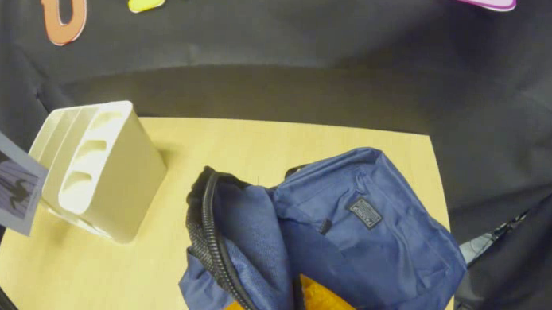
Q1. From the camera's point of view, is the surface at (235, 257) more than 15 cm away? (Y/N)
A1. N.

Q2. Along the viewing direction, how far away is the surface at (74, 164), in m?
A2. 0.345 m.

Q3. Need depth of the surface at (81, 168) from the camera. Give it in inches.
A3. 13.5 in.

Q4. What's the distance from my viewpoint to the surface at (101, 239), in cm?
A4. 40.5 cm.

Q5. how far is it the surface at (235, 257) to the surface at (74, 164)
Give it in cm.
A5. 40.1 cm.

